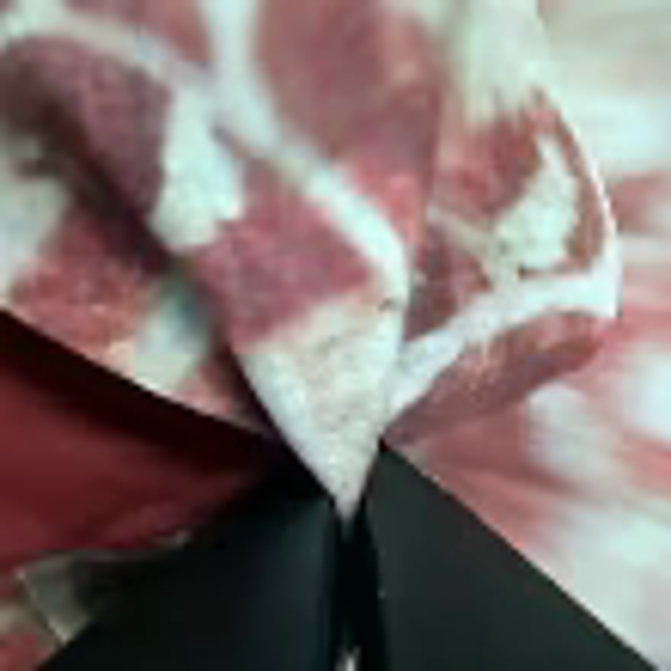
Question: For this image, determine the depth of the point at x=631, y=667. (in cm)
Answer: roughly 10.7 centimetres

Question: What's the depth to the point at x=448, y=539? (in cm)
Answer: roughly 13.1 centimetres

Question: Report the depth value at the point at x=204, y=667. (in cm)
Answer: roughly 10.7 centimetres

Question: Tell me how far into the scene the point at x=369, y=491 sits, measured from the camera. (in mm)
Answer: roughly 145 millimetres

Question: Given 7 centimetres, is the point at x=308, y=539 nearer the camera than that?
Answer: no

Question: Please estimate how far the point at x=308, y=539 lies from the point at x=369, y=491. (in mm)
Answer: roughly 14 millimetres

